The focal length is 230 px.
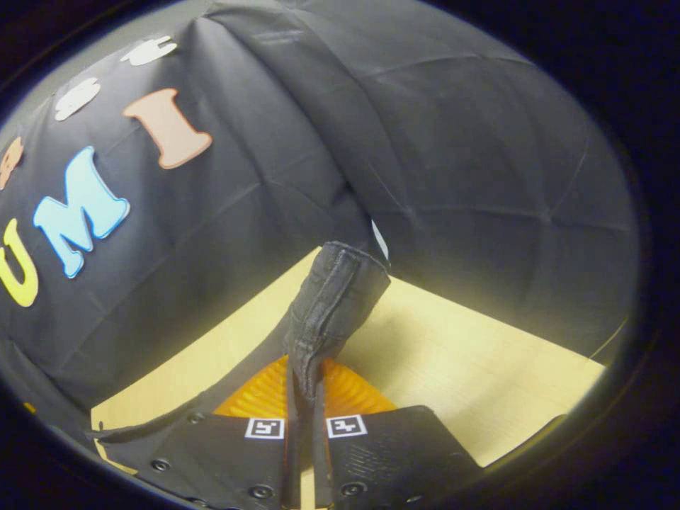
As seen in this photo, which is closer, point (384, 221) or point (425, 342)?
point (425, 342)

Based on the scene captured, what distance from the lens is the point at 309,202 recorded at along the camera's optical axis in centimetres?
63.9

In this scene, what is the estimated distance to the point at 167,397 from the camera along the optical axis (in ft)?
0.92

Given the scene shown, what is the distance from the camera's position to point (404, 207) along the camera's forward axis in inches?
22.39

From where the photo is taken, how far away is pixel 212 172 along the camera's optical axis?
0.48 metres

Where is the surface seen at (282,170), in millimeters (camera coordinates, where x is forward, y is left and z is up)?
(567, 148, 266)

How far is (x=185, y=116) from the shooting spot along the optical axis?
15.31 inches

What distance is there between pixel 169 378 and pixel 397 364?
50.3 centimetres

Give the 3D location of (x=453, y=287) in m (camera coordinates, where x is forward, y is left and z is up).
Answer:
(0.592, -0.334, -0.103)

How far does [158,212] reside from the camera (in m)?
0.40

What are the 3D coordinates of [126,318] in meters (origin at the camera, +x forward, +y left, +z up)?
(0.383, 0.570, -0.197)

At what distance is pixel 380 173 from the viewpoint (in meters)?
0.55

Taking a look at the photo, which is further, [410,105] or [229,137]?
[229,137]

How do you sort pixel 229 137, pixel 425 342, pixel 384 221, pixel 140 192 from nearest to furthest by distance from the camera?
pixel 425 342 < pixel 140 192 < pixel 229 137 < pixel 384 221

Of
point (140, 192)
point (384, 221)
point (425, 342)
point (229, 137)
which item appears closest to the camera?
point (425, 342)

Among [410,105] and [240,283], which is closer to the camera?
[410,105]

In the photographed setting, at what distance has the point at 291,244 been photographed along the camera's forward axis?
2.126ft

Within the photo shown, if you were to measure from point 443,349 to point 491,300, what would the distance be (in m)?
0.40

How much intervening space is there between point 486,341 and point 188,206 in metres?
0.65

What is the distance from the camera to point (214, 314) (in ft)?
1.77

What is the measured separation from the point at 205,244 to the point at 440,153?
0.61 meters

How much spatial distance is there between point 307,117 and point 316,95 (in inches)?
3.47

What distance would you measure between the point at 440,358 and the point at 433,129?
469 mm
